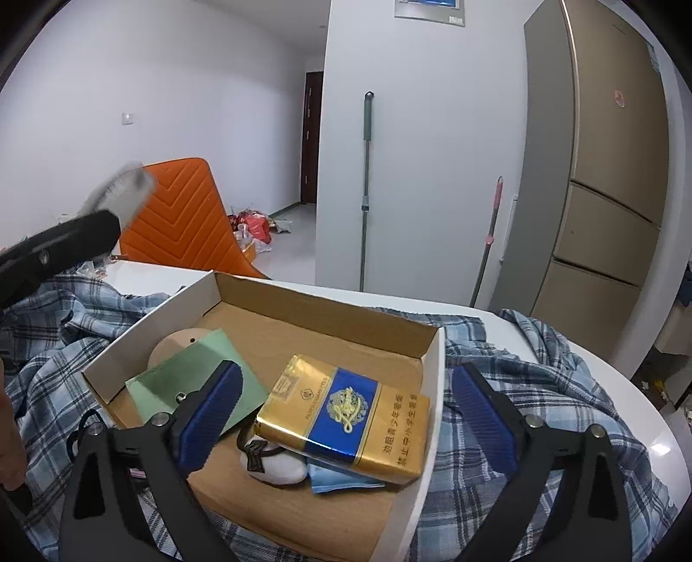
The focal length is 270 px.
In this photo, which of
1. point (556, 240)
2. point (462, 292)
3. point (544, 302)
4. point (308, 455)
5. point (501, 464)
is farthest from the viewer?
point (462, 292)

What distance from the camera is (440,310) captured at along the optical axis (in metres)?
0.322

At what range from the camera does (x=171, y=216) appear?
0.692m

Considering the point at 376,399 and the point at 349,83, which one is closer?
the point at 376,399

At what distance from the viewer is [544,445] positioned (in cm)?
5.2

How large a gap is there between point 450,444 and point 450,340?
0.390ft

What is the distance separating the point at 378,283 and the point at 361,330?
45.85 inches

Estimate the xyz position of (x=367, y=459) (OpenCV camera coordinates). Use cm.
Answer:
(1.1, 8.1, 10.8)

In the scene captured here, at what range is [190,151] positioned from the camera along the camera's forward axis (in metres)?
1.702

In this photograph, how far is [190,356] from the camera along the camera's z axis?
0.172 metres

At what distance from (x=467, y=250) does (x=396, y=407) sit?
1214mm

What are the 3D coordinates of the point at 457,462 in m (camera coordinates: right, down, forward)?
(0.079, 0.122, 0.145)

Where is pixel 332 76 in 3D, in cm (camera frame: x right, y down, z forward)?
(-5.6, -99.5, 95.0)

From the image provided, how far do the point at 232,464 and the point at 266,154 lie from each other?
130.80 inches

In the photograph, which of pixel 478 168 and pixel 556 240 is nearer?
pixel 556 240

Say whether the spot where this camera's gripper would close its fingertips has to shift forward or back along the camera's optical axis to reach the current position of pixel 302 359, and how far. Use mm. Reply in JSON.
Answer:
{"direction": "forward", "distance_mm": 20}

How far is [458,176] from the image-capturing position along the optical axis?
103.8cm

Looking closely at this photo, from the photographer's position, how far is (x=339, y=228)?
130.3cm

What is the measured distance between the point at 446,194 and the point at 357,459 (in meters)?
1.199

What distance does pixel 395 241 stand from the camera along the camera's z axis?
125.9 cm

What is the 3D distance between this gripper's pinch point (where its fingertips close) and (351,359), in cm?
10.0

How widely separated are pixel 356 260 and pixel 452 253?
0.489 meters

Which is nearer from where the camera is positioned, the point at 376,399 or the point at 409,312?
the point at 376,399

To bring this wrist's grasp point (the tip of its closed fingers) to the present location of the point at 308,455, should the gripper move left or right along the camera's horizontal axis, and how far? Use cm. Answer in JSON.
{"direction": "left", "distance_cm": 1.9}

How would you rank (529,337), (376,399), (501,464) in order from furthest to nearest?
(529,337)
(376,399)
(501,464)

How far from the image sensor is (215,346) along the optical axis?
18.1 centimetres

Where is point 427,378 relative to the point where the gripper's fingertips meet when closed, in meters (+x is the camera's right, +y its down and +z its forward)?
(0.063, 0.033, 0.062)
